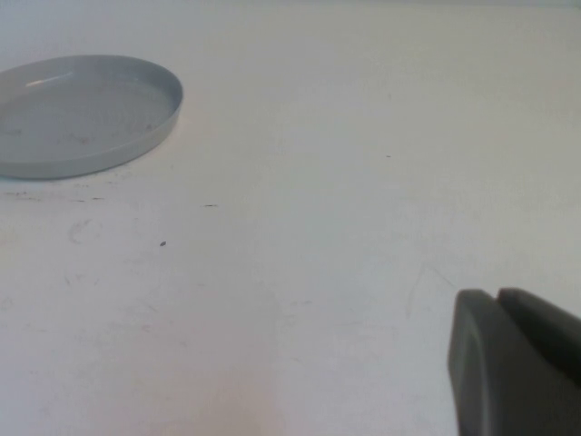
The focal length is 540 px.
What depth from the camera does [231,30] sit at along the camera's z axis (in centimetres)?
62.0

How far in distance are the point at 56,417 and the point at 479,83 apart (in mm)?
472

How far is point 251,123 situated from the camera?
1.528 feet

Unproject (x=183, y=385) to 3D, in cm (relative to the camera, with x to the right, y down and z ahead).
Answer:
(-4.8, 7.9, 26.8)

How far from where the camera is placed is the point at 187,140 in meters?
0.440

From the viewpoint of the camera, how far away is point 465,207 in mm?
385

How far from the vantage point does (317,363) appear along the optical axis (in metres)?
0.280

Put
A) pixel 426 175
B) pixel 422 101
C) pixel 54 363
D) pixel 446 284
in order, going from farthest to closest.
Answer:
pixel 422 101, pixel 426 175, pixel 446 284, pixel 54 363

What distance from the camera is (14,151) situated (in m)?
0.427

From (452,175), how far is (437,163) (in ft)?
0.061

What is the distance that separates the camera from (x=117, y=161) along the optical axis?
410 mm

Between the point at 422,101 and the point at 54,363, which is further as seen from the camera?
the point at 422,101

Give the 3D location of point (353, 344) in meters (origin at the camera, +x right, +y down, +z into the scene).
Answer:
(0.038, 0.064, 0.290)

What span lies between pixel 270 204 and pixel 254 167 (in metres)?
0.047

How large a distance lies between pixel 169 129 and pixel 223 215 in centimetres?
11.4

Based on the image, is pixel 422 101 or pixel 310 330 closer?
pixel 310 330

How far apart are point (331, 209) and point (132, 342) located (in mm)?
162

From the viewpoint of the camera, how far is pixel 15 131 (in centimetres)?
44.5

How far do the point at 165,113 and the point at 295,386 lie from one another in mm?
289

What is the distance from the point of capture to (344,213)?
37.5cm

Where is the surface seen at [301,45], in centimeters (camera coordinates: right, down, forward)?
(2.1, -19.4, 59.7)

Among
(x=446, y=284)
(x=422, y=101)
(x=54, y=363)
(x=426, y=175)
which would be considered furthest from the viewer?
(x=422, y=101)
